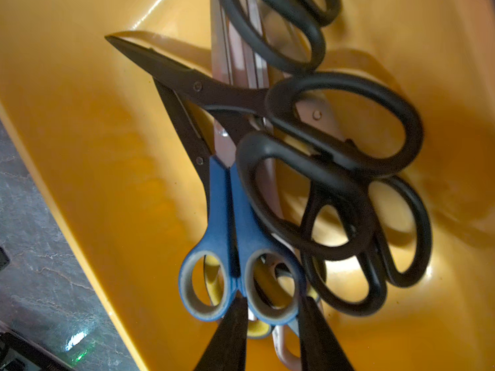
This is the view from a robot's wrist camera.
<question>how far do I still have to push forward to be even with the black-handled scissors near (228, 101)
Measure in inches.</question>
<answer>1.9 in</answer>
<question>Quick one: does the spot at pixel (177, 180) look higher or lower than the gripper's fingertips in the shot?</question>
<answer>higher</answer>
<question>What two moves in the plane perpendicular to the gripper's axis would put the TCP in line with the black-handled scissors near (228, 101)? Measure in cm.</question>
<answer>2.1 cm left, then 7.3 cm up</answer>
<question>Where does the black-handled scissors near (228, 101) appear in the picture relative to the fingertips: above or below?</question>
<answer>above</answer>
